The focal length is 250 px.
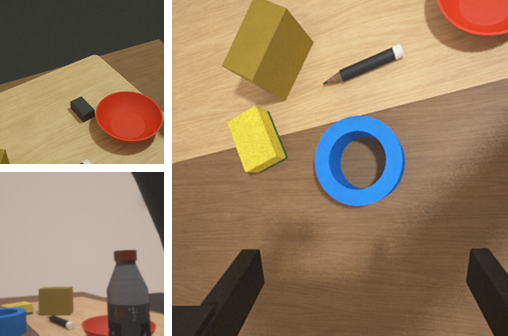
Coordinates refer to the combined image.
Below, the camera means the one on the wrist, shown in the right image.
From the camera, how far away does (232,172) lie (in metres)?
0.437

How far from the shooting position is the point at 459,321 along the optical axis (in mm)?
313

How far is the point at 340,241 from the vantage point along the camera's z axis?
0.370 metres

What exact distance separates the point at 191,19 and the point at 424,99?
0.450 meters

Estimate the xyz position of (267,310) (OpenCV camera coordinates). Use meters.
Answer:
(-0.110, 0.221, 0.404)

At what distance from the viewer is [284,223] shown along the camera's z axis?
1.317ft

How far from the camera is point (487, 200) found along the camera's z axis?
1.009 ft

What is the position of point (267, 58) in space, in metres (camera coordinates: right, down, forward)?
(-0.093, -0.142, 0.333)

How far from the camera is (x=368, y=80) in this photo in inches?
14.34

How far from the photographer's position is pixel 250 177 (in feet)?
1.395

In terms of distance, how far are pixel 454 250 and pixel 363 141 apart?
0.194 metres

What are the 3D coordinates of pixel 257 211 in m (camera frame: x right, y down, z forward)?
(-0.130, 0.070, 0.418)

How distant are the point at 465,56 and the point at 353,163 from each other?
215 mm

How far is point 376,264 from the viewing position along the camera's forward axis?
0.352 meters

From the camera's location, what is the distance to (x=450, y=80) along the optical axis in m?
0.327

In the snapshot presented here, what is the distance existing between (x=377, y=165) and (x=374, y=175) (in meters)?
0.015
